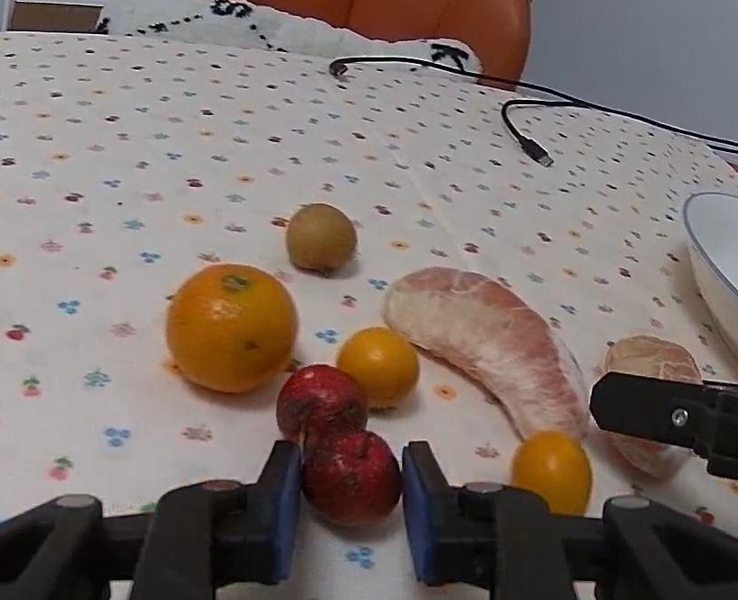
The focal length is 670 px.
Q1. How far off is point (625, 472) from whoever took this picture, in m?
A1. 0.213 m

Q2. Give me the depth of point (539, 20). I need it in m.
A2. 1.699 m

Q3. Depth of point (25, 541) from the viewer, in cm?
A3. 8.0 cm

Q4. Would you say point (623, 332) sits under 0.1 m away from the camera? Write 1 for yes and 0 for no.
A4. 0

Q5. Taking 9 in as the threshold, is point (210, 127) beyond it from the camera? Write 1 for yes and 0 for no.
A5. 1

